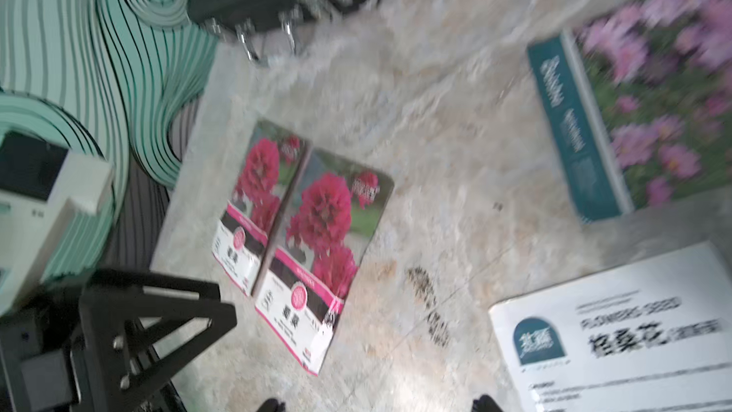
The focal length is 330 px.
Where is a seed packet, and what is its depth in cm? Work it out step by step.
Location: (277, 149)
Edge pixels: (227, 274), (284, 128)
Size in the image = sqrt((284 - 227)^2 + (274 - 128)^2) = 157 px
Actual size ≈ 17.1 cm
Distance = focal length * actual size / size in the image = 330 * 17.1 / 157 = 35.9 cm
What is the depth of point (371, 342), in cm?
25.9
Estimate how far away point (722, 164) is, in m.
0.158
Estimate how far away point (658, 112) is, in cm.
17.5
